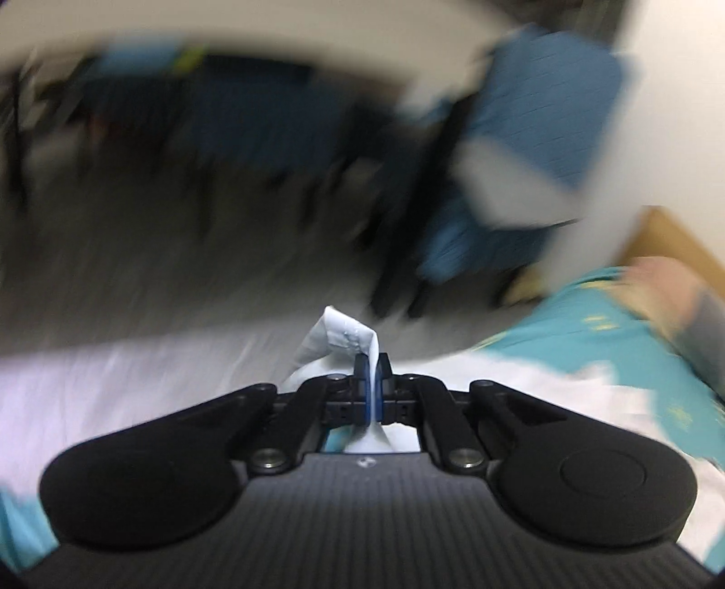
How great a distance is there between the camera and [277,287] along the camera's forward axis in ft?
2.783

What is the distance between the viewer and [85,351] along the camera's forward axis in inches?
20.33

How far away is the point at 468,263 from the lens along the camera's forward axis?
78.8cm

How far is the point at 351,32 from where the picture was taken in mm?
345

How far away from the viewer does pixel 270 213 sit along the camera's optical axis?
3.541 ft

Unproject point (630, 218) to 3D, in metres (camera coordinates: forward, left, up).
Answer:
(0.800, -0.815, 0.193)

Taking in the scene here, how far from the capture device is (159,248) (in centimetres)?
80.9

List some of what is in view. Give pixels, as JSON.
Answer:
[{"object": "light blue-white garment", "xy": [340, 338]}]

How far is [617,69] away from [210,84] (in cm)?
106.6

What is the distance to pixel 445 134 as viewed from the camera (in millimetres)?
577

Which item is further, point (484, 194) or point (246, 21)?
point (484, 194)

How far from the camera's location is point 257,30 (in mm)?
291

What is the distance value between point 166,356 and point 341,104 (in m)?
0.751

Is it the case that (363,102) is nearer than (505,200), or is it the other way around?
(505,200)

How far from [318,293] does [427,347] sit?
314 mm

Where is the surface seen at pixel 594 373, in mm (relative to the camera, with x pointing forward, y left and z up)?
(257, -213, -87)

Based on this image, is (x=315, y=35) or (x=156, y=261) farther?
(x=156, y=261)

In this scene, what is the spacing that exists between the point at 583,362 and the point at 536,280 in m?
0.856
